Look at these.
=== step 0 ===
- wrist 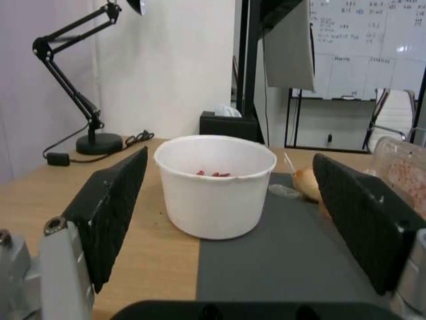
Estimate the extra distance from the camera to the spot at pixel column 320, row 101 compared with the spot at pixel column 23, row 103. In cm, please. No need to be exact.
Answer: 207
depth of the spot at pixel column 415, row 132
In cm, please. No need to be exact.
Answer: 279
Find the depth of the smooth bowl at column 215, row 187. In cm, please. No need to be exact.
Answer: 32
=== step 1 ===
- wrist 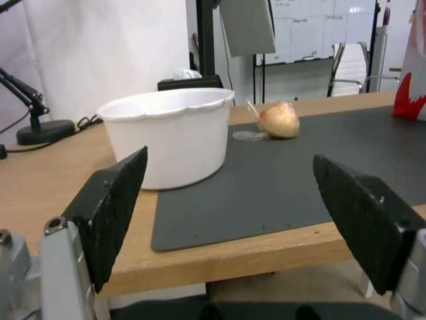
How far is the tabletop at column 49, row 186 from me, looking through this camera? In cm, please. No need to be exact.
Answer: 37
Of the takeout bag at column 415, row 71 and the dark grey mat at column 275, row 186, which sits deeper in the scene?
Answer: takeout bag
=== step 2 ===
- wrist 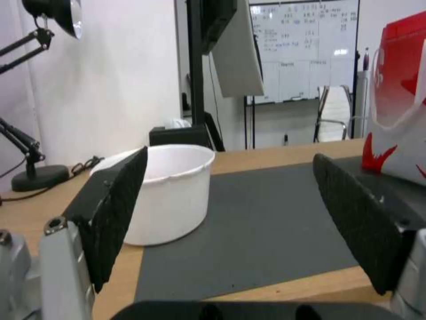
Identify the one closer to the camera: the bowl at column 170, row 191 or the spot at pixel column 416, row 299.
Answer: spot at pixel column 416, row 299
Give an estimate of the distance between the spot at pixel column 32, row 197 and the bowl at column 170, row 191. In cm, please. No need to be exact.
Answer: 49
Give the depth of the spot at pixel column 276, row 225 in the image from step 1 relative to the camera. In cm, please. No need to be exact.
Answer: 25
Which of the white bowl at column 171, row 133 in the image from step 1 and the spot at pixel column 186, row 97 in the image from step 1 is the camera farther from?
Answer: spot at pixel column 186, row 97 in the image from step 1
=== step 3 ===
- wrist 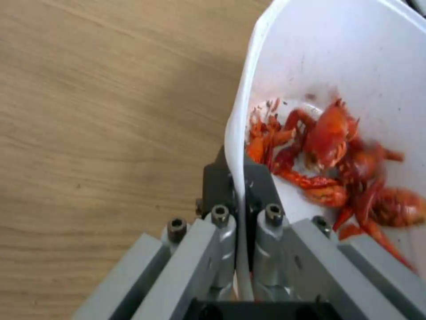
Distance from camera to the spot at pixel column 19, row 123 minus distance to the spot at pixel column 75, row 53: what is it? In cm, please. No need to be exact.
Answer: -4
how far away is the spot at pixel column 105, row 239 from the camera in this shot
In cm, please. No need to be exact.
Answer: 15
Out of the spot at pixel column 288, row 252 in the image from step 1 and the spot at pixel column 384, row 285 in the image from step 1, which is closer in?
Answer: spot at pixel column 384, row 285 in the image from step 1
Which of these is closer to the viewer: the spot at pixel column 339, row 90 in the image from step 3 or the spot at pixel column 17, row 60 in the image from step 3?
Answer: spot at pixel column 17, row 60 in the image from step 3
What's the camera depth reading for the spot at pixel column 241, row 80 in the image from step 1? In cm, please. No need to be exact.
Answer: 295
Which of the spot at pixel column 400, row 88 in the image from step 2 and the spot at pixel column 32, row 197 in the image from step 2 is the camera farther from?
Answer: spot at pixel column 32, row 197 in the image from step 2
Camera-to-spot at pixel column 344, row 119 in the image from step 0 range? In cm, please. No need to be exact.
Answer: 297
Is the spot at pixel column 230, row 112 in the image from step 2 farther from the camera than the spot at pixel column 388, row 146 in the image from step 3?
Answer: Yep.
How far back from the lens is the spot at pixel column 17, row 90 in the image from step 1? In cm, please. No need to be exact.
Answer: 60
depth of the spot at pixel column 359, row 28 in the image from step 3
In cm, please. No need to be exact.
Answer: 19
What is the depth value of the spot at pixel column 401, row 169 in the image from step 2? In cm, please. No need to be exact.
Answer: 51
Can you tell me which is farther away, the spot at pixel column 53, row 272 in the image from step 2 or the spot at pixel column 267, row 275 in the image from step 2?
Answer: spot at pixel column 267, row 275 in the image from step 2
